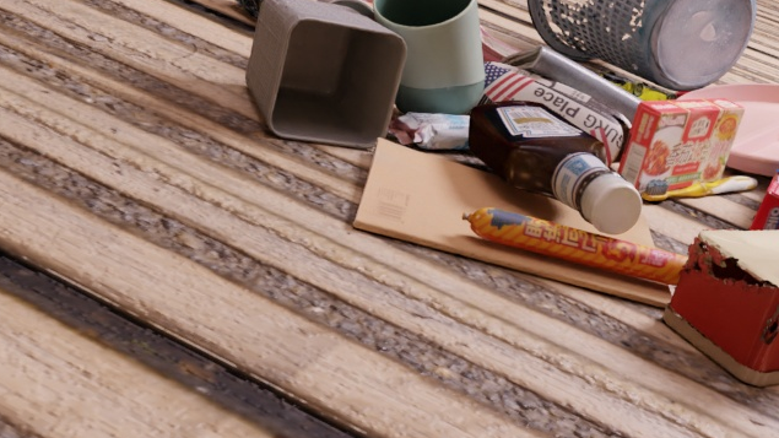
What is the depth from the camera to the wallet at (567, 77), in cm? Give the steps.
Edge pixels: (517, 51), (639, 106)
Real size across the line of sight ~ 12.3 cm
Size in the image = sqrt((639 - 517)**2 + (106 - 51)**2) = 134 px
Focal length ~ 1130 px
Distance = focal length * real size / size in the image = 1130 * 12.3 / 134 = 103.7 cm
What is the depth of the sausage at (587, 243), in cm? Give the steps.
Edge pixels: (463, 217), (680, 271)
Real size across the line of sight ~ 14.4 cm
Size in the image = sqrt((680 - 463)**2 + (271 - 217)**2) = 224 px
Distance = focal length * real size / size in the image = 1130 * 14.4 / 224 = 72.6 cm
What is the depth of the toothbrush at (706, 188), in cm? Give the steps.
Edge pixels: (643, 195), (757, 181)
Real size across the line of sight ~ 10.0 cm
Size in the image = sqrt((757 - 643)**2 + (195 - 181)**2) = 115 px
Distance = focal length * real size / size in the image = 1130 * 10.0 / 115 = 98.3 cm
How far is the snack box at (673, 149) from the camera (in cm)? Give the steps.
Edge pixels: (624, 148), (731, 148)
Real size across the line of sight ~ 9.3 cm
Size in the image = 731 - 624 = 107 px
Distance = focal length * real size / size in the image = 1130 * 9.3 / 107 = 98.2 cm
